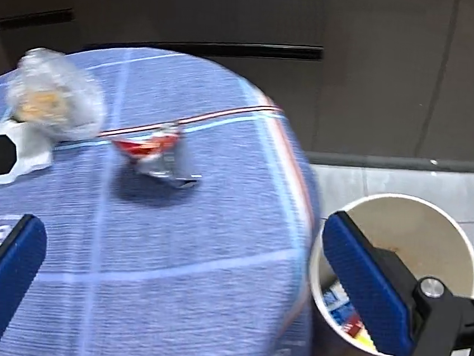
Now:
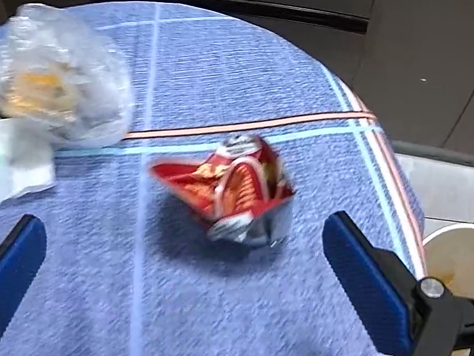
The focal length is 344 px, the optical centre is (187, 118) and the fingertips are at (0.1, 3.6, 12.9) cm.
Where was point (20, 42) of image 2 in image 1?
[29, 70]
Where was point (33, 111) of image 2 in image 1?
[39, 115]
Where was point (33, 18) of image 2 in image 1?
[37, 56]
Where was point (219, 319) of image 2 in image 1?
[151, 232]
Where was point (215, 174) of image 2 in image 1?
[151, 146]
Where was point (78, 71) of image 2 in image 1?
[66, 89]
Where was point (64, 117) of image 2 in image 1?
[58, 118]
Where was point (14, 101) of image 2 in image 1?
[27, 108]
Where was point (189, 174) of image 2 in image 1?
[135, 147]
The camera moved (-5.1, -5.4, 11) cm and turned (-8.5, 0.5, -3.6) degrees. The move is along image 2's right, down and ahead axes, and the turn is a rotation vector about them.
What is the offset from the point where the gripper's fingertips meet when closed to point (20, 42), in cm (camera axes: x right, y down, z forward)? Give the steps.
Same point in image 1: (29, 70)
Lens distortion: noticeable, but triangulation still works here
With the camera's turn undone = (29, 70) rotated by (8.5, -0.5, 3.6) degrees = (25, 6)
Shift in y = 6 − 42 = -36 px
Pixels from centre = 6 − 118 = -112 px
Depth = (focal length × move down − pixels from centre × move ahead) ÷ shift = (344 × (-5.4) − (-112) × 11) ÷ (-36) = (-1857.6 − (-1232)) ÷ (-36) = -625.6 ÷ (-36) = 17.4 cm
Right of the camera ≈ -9.4 cm
Down from the camera ≈ -4.3 cm
Offset = (right, down, depth) − fingertips = (-9.4, -4.3, 17.4) − (0.1, 3.6, 12.9) = (-9.5, -7.9, 4.5) cm
If I closed now, would that point be between the fingertips? no
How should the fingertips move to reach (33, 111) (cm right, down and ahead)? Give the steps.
Same point in image 1: (39, 115)
Lens distortion: noticeable, but triangulation still works here
With the camera's turn undone = (39, 115) rotated by (8.5, -0.5, 3.6) degrees = (35, 54)
Shift in y = 54 − 111 = -57 px
Pixels from centre = 54 − 118 = -64 px
Depth = (focal length × move down − pixels from centre × move ahead) ÷ shift = (344 × (-5.4) − (-64) × 11) ÷ (-57) = (-1857.6 − (-704)) ÷ (-57) = -1153.6 ÷ (-57) = 20.2 cm
Right of the camera ≈ -9.7 cm
Down from the camera ≈ -0.4 cm
Offset = (right, down, depth) − fingertips = (-9.7, -0.4, 20.2) − (0.1, 3.6, 12.9) = (-9.8, -4.0, 7.3) cm
If I closed now, would that point be between the fingertips? no
